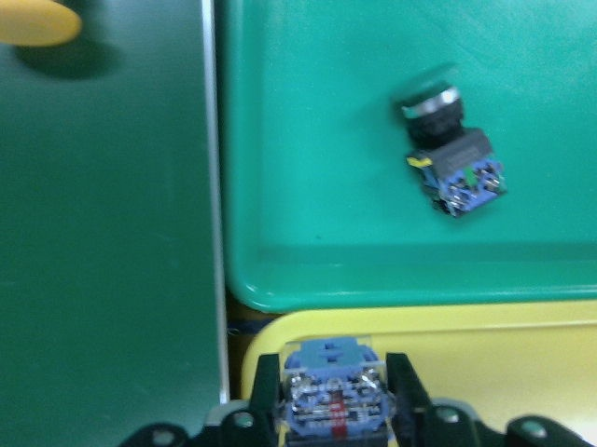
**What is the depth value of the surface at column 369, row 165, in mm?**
255

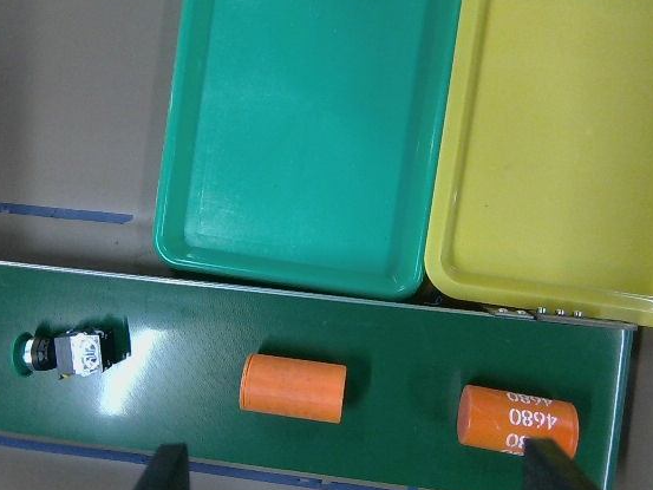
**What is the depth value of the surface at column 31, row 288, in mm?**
467

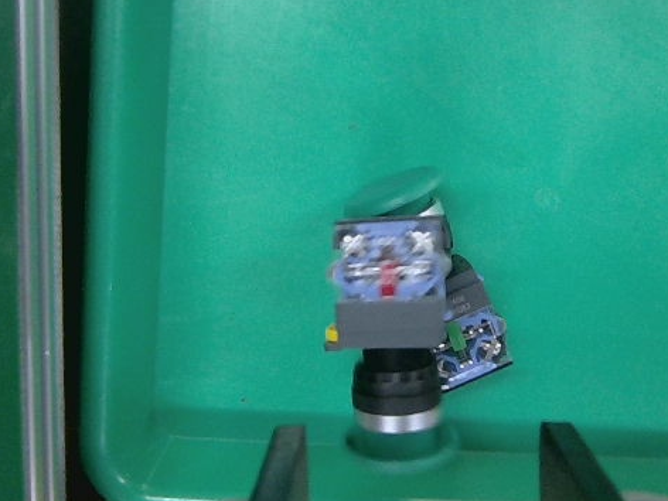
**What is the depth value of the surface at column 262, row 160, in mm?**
251

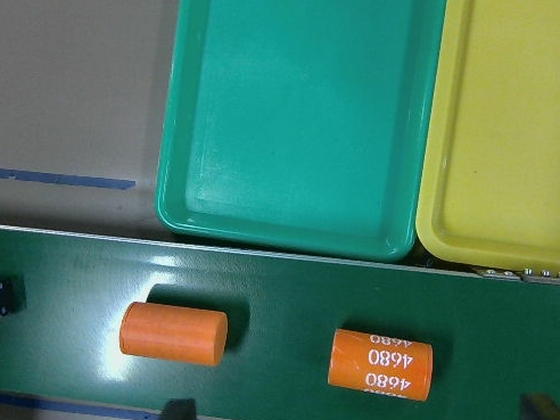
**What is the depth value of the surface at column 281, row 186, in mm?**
529

